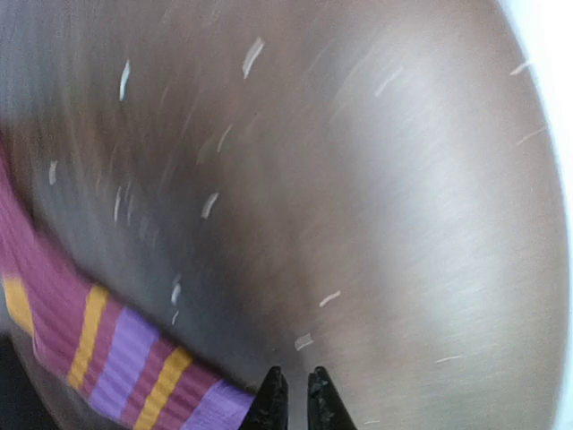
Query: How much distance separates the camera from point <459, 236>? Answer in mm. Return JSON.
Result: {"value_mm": 108}
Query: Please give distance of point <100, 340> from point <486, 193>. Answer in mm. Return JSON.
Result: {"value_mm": 208}
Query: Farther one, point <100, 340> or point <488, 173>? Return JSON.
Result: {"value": "point <100, 340>"}
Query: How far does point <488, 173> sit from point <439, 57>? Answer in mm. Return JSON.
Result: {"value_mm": 50}
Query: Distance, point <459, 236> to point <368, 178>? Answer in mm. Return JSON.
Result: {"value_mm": 44}
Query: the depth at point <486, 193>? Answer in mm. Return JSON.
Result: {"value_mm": 104}
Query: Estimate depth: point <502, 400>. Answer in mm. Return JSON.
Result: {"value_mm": 115}
